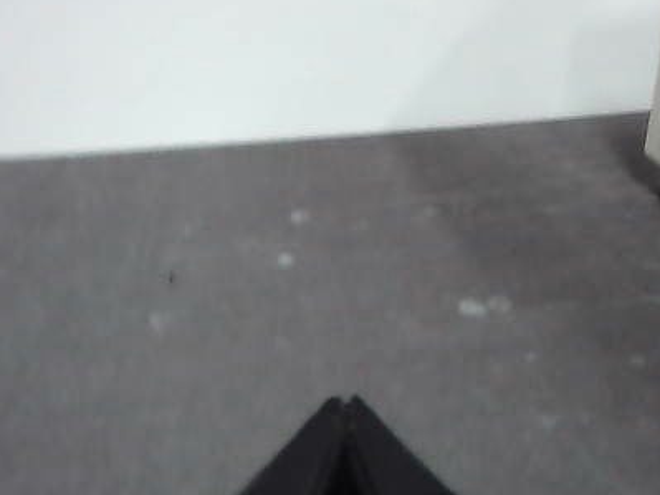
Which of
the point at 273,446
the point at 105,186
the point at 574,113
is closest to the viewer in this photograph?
the point at 273,446

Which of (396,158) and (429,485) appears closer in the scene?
(429,485)

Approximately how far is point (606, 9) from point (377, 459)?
0.718 m

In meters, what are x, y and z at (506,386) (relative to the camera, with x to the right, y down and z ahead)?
(0.090, 0.071, 0.377)

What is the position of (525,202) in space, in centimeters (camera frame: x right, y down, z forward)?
(15.1, -3.5, 57.9)

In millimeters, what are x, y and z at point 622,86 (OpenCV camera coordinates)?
(295, -162, 761)

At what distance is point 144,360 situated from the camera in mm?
408

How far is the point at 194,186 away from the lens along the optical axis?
0.633m

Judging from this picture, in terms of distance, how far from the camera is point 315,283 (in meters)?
0.478

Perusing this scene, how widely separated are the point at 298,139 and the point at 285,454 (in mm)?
639

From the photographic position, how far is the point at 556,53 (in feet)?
2.414

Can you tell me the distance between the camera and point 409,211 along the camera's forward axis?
1.883ft

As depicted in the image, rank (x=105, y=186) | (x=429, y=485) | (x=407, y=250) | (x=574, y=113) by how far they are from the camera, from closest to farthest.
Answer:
(x=429, y=485)
(x=407, y=250)
(x=105, y=186)
(x=574, y=113)

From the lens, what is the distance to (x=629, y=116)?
75.4cm

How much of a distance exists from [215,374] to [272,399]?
0.038 m

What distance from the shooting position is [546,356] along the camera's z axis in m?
0.399

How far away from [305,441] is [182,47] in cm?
62.3

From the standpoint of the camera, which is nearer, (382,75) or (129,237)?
(129,237)

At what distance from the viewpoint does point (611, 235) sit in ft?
1.720

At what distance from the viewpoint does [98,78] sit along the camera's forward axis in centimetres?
68.5

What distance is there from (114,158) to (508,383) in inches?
17.92

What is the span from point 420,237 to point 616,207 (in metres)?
0.156
